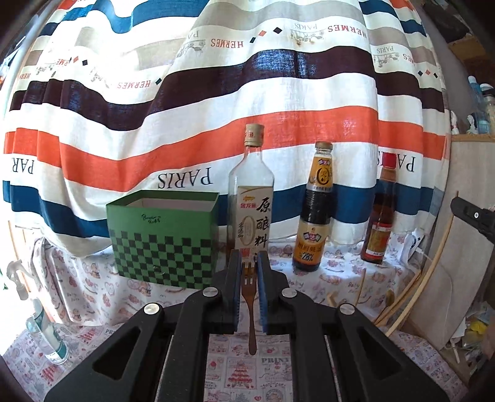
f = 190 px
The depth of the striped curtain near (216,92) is 308 millimeters.
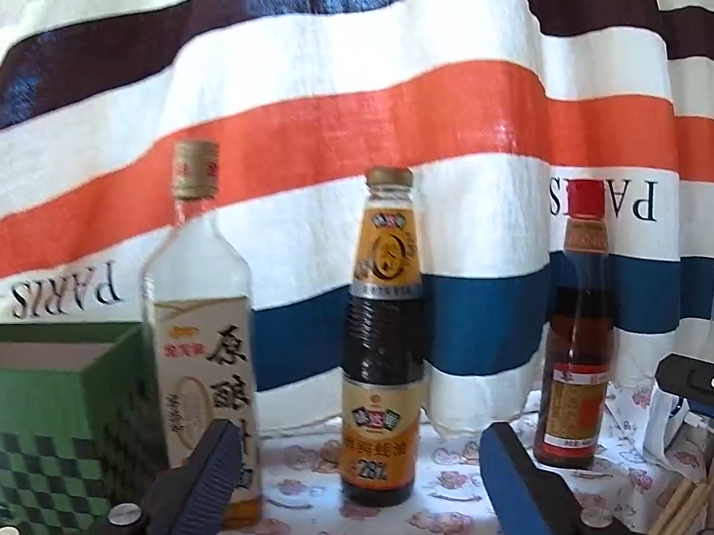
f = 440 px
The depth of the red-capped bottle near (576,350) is 344 millimeters.
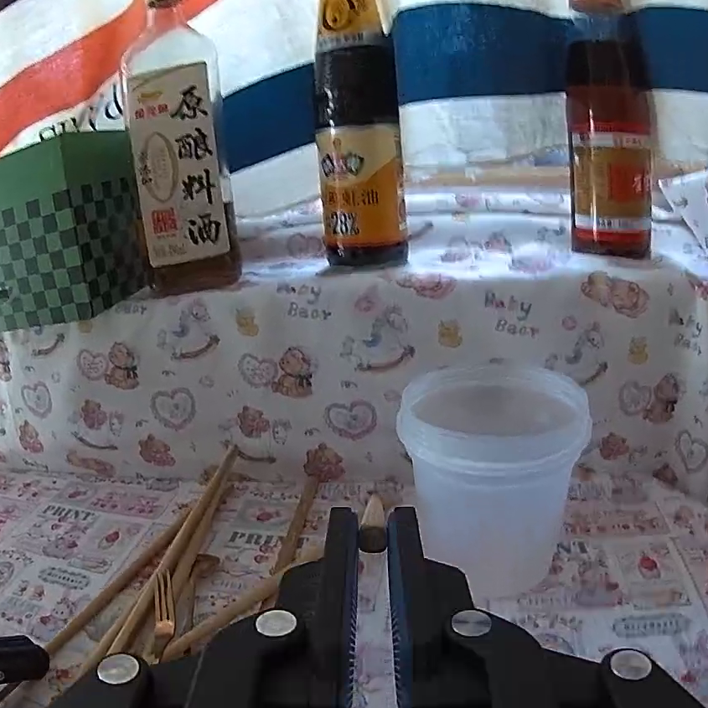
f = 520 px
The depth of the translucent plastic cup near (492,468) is 214 millimeters.
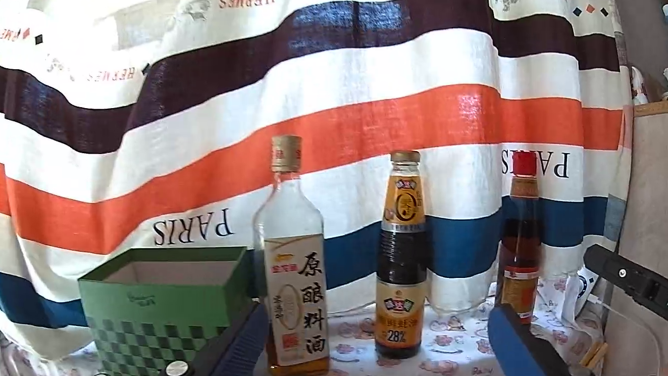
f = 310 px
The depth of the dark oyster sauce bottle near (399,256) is 339 millimeters.
